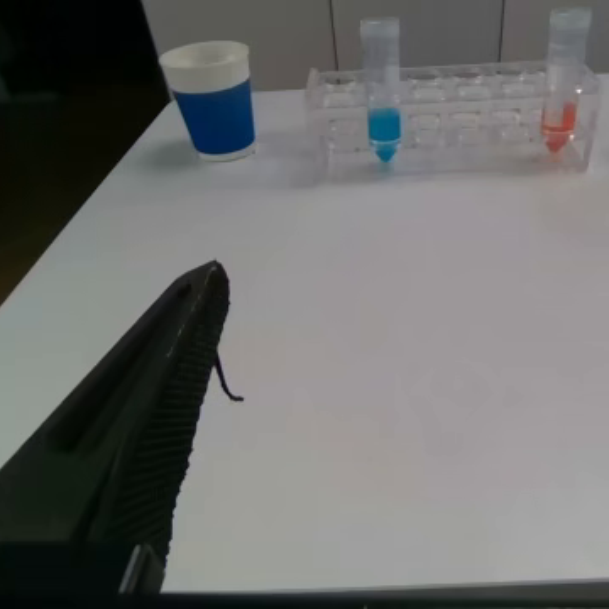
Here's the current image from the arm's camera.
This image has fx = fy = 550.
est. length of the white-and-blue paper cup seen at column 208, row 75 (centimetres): 10
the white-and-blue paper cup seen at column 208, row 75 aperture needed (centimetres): 6
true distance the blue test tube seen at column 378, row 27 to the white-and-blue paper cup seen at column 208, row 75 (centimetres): 15
